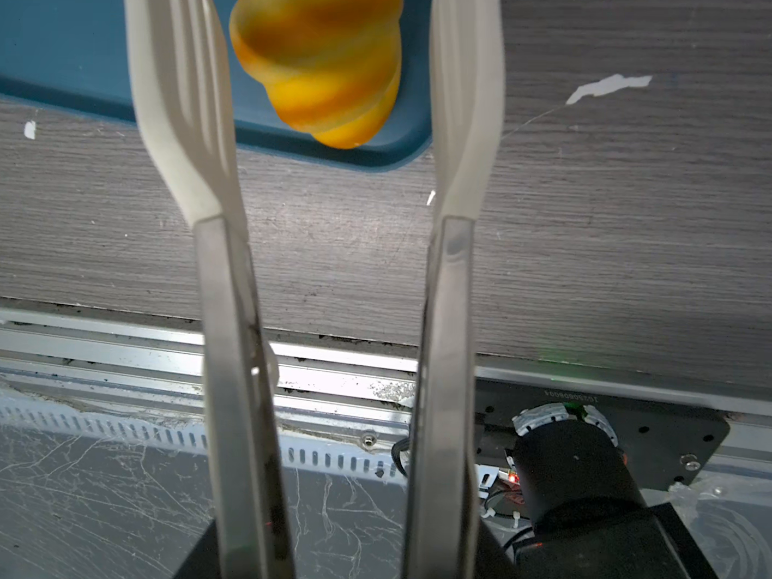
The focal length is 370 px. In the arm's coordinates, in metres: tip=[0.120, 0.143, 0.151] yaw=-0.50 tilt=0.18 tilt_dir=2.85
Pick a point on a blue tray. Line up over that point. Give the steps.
Blue tray: at (17, 20)
Where the gripper would land: (386, 249)
Gap right in the image ≈ -0.189 m
Gap up in the image ≈ 0.108 m
Image right, in the arm's axes = (cos(yaw), sin(yaw)) = (cos(-0.50), sin(-0.50)) = (0.878, -0.479)
Image up, in the arm's axes = (-sin(yaw), cos(yaw)) = (0.479, 0.878)
Move = gap right · image right + gap up · image up = -0.189 · (0.878, -0.479) + 0.108 · (0.479, 0.878) = (-0.114, 0.185) m
Target = tip + move = (0.120, 0.143) + (-0.114, 0.185) = (0.006, 0.328) m
Distance to move = √((-0.114)² + 0.185²) = 0.217 m
Lined up to begin with (within 0.02 m)? 0.217 ≥ 0.02, so no
